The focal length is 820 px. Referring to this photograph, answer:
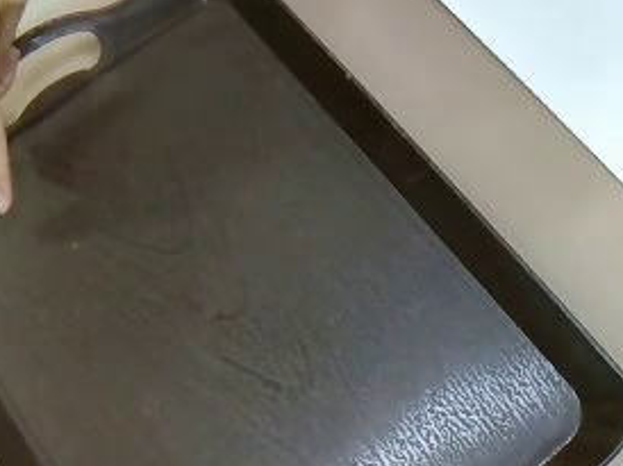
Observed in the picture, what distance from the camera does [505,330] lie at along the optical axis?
1.413 ft

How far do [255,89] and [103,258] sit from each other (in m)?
0.14

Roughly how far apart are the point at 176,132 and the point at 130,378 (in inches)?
5.80

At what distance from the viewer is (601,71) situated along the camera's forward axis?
48.8cm

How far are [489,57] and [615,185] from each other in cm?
11.2

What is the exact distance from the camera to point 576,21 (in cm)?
50.3

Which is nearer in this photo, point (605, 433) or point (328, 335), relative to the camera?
point (605, 433)

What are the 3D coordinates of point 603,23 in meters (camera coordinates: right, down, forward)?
(0.186, -0.139, 0.501)

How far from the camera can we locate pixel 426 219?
454 mm

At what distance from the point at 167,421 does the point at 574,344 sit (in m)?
0.22

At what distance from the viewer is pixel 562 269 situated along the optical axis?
1.458 feet

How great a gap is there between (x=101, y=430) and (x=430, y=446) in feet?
0.58

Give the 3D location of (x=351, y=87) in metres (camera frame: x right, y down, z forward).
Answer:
(0.021, -0.083, 0.464)

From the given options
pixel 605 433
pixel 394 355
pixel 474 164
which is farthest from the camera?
pixel 474 164

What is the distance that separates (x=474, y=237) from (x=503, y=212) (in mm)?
37

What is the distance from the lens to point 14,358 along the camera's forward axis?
0.45 m

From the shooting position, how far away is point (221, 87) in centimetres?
49.7

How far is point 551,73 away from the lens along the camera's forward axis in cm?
49.0

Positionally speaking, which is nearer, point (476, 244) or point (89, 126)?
point (476, 244)

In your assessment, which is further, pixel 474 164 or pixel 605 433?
pixel 474 164

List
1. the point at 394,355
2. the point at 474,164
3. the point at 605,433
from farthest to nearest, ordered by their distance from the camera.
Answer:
the point at 474,164 > the point at 394,355 > the point at 605,433

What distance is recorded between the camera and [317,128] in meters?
0.48

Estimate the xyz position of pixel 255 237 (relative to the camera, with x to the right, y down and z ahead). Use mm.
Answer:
(-32, 2, 461)
